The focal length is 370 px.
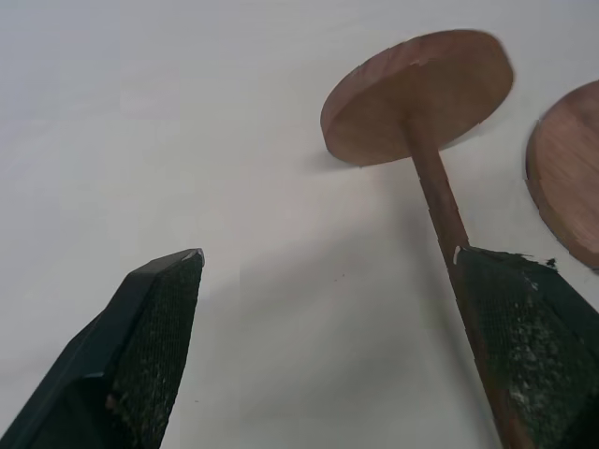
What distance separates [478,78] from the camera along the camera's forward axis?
0.152 meters

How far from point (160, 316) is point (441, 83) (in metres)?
0.141

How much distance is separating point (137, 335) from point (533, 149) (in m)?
0.218

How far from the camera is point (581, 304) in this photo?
65 mm

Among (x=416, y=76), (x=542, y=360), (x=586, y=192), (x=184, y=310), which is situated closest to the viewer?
(x=542, y=360)

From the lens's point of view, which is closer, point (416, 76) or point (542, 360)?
point (542, 360)

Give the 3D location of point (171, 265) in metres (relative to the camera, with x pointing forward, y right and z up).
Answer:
(0.083, -0.028, -0.008)

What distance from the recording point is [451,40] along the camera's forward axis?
0.450ft

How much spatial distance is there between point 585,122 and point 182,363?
0.242 metres

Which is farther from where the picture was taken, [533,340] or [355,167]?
[355,167]

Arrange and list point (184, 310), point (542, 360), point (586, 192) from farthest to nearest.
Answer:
point (586, 192)
point (184, 310)
point (542, 360)

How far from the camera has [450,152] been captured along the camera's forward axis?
21.1cm

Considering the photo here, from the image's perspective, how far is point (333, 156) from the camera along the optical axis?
0.708 ft

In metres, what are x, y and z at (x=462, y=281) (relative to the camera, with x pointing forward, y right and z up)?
(0.100, 0.044, -0.014)

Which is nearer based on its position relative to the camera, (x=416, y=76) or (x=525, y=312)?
(x=525, y=312)

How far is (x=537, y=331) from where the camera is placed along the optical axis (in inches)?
2.67

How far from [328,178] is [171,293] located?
14.4cm

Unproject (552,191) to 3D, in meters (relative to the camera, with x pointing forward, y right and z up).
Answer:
(0.189, 0.131, 0.019)

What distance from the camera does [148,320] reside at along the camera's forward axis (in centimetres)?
6.7

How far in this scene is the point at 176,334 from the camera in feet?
0.267

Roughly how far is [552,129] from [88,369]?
0.242 meters

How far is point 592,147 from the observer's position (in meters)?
0.199

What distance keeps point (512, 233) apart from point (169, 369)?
18.0cm
